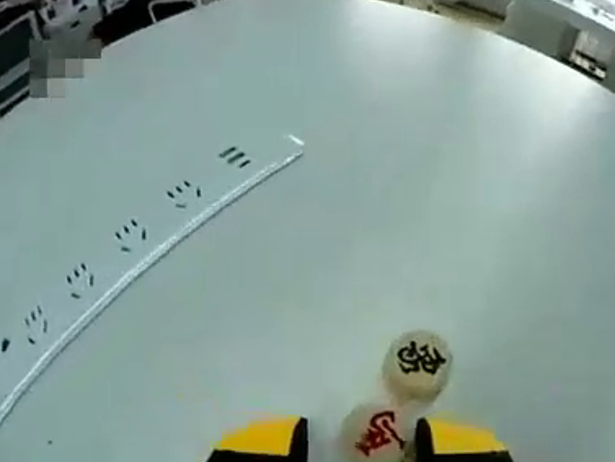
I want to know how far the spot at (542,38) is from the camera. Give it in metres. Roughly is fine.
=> 1.64 m
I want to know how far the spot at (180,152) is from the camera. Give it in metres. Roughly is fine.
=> 0.25 m
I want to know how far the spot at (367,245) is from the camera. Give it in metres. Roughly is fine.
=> 0.18 m
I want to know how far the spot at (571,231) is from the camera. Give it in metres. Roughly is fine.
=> 0.17 m
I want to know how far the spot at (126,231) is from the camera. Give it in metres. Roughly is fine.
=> 0.20 m
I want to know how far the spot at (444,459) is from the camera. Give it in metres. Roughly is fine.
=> 0.07 m
